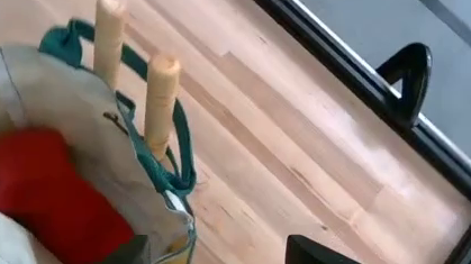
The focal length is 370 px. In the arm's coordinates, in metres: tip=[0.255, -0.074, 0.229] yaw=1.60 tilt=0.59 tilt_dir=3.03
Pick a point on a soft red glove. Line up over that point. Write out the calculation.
Soft red glove: at (48, 202)
Where the gripper would land: (190, 257)
Error right in the image ≈ -0.102 m
Error up in the image ≈ 0.041 m
Image right, in the arm's axes = (cos(yaw), sin(yaw)) = (cos(1.60), sin(1.60)) = (-0.029, 1.000)
Image up, in the arm's axes = (-sin(yaw), cos(yaw)) = (-1.000, -0.029)
Move = error right × image right + error up × image up = -0.102 × (-0.029, 1.000) + 0.041 × (-1.000, -0.029) = (-0.038, -0.103) m
Target = tip + move = (0.255, -0.074) + (-0.038, -0.103) = (0.217, -0.177) m
Distance to move = √((-0.038)² + (-0.103)²) = 0.110 m
Already lined up (within 0.02 m)? 0.110 ≥ 0.02, so no
